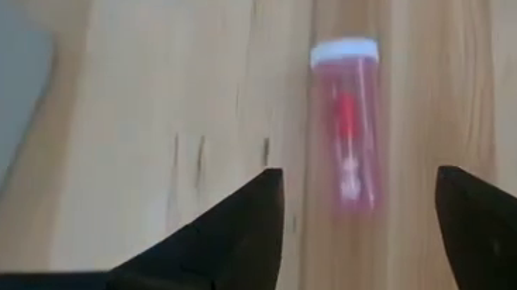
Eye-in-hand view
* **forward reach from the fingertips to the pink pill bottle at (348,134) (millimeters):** 77
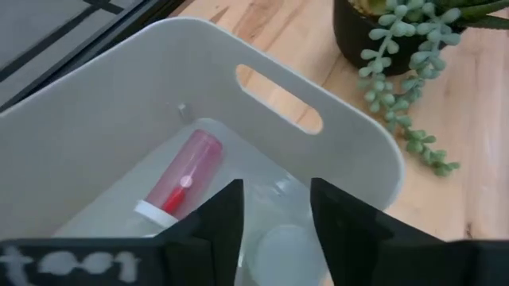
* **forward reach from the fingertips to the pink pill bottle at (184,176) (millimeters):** 59
